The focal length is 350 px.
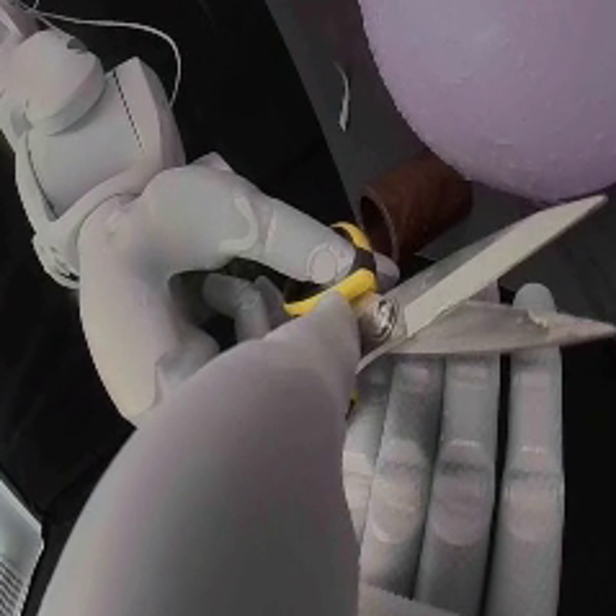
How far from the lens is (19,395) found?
110.2 cm

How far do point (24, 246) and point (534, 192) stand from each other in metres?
1.426

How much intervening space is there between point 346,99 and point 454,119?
436 mm

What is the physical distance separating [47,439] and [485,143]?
5.315 ft

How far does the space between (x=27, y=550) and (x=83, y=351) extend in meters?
0.817

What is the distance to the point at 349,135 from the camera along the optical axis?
0.607 metres

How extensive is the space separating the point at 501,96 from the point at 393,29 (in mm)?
52

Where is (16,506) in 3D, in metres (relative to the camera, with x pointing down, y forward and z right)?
(0.645, 1.124, -1.328)

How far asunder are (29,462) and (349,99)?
5.292ft

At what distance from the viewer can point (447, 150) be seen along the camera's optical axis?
0.546 ft

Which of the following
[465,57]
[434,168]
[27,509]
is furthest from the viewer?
[27,509]

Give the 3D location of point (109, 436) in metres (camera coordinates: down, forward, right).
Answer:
(0.390, 1.239, -0.811)

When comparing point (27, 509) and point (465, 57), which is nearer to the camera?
point (465, 57)

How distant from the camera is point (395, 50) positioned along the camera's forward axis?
0.476 ft

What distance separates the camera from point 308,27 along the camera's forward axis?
530mm

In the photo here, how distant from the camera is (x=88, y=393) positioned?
3.890 feet

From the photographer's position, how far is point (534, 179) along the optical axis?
13.8cm

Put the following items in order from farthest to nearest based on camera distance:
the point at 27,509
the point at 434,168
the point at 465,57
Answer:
the point at 27,509
the point at 434,168
the point at 465,57

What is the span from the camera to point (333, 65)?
529mm

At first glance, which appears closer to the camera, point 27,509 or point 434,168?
point 434,168

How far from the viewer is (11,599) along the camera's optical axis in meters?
0.870

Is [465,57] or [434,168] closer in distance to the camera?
[465,57]

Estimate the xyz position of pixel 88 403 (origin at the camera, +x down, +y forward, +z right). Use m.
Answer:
(0.266, 1.192, -0.865)
